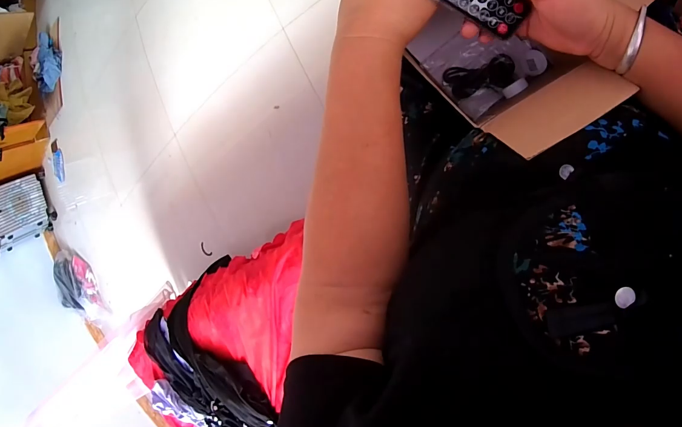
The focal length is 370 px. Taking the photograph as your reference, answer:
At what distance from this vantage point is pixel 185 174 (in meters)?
1.395

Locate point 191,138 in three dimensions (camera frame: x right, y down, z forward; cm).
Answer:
(-58.1, -26.6, 132.2)

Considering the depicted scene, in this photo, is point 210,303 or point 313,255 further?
point 210,303

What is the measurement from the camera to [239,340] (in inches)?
32.17

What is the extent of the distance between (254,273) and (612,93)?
710mm

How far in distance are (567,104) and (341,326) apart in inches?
9.33

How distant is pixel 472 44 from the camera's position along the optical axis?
0.378 meters

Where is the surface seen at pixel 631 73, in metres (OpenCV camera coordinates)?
(0.213, -0.109, 0.204)

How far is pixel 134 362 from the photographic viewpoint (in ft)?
3.758

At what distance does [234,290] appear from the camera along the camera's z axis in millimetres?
805

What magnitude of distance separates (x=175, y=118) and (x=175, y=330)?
78.7 centimetres

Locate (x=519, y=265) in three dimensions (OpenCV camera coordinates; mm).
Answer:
(84, 26, 164)

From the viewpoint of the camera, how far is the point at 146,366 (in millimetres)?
1120

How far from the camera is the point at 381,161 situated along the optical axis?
0.841ft

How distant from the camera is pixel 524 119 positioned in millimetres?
261

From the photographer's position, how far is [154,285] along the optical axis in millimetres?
1705

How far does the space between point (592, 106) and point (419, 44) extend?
22.6cm

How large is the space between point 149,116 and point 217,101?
45.4cm

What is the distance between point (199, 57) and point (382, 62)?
119.4 centimetres
